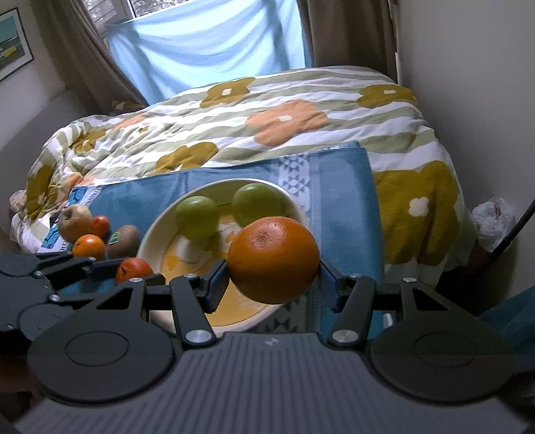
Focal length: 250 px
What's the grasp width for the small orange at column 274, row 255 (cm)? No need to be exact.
Around 5cm across.
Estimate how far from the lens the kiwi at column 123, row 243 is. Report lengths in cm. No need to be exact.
The camera is 29cm from the kiwi at column 123, row 243.
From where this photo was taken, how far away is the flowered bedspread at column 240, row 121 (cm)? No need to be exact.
Depth: 88cm.
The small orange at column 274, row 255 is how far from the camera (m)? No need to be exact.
That's 0.12m.
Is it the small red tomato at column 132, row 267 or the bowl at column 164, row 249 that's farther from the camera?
The bowl, by depth.
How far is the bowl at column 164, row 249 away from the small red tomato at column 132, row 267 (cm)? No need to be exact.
11cm or so.
